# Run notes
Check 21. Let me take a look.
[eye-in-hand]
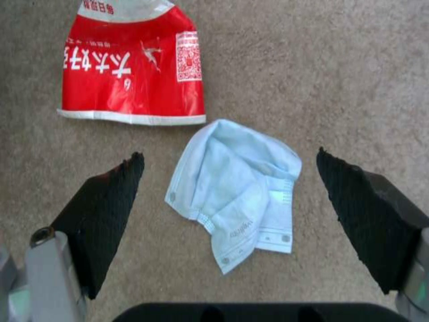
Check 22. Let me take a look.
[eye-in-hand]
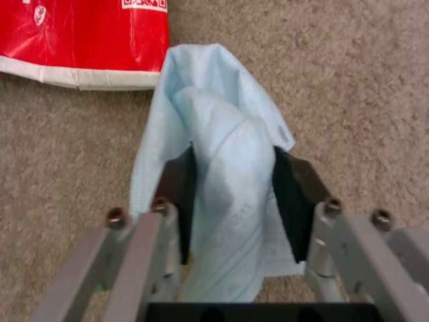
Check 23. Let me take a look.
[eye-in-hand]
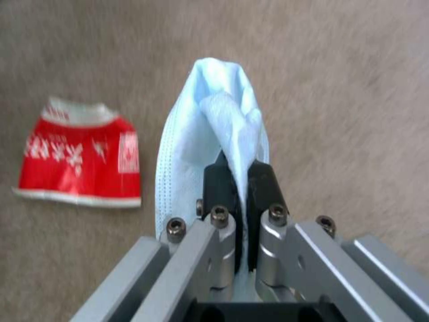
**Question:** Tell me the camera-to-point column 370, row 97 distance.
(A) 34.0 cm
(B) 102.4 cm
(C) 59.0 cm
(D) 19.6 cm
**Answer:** A

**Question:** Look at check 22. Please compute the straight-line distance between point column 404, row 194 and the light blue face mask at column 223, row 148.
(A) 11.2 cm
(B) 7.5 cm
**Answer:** A

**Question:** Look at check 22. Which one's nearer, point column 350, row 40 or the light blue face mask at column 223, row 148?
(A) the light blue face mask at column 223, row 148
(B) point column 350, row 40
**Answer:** A

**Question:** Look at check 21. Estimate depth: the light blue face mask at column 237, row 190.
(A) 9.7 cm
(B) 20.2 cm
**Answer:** B

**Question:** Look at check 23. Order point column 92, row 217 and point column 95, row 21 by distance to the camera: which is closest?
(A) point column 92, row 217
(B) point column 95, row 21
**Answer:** A

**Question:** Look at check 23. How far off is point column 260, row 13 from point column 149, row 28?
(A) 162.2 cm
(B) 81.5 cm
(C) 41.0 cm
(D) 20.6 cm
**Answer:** D

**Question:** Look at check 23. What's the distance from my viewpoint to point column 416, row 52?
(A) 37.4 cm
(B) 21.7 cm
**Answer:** A

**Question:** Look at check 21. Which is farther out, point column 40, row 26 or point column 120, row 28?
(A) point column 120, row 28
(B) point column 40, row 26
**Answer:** B

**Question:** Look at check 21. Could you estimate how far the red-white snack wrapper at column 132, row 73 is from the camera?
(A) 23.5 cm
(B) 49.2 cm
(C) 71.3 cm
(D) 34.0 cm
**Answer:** A

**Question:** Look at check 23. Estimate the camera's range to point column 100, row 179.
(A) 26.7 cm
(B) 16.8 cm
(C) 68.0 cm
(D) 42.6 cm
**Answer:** A

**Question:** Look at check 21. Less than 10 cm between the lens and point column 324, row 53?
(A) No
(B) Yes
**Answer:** A

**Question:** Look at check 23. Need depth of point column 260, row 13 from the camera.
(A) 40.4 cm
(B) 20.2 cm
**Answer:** A

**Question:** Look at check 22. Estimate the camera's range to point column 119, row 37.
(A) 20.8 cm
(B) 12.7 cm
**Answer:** B

